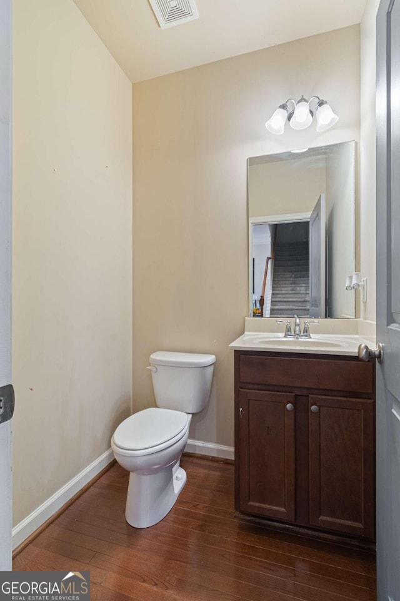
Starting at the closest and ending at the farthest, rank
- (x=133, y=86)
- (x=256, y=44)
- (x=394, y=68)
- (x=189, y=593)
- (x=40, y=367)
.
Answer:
(x=394, y=68) < (x=189, y=593) < (x=40, y=367) < (x=256, y=44) < (x=133, y=86)

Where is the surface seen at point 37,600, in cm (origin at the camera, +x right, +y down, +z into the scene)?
(-46, 86, 82)

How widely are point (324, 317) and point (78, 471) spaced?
5.53 feet

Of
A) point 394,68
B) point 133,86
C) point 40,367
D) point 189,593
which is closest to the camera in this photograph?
point 394,68

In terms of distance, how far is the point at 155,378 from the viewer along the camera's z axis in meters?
1.86

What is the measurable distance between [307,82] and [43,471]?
2611mm

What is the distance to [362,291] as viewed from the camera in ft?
5.20

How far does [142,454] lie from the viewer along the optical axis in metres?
1.28

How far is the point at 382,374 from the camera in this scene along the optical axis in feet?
2.92

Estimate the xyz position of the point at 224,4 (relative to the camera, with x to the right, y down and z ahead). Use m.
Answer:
(0.13, -1.61, 1.56)

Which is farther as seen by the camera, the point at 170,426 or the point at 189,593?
the point at 170,426

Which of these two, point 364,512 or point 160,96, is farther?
point 160,96

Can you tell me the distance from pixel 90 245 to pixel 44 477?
1.24 metres

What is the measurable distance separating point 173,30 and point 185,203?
0.98 metres

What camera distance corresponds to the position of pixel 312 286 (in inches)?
69.8

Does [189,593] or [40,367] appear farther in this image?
[40,367]

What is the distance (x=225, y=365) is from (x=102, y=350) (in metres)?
0.81

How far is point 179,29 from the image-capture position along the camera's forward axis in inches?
66.9

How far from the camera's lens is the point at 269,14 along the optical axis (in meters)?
1.62

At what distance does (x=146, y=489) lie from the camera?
4.61 feet

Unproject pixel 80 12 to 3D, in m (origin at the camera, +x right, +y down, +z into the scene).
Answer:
(-0.67, -1.61, 1.60)

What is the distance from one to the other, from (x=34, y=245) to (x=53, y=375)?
25.7 inches

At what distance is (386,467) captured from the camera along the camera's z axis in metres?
0.85
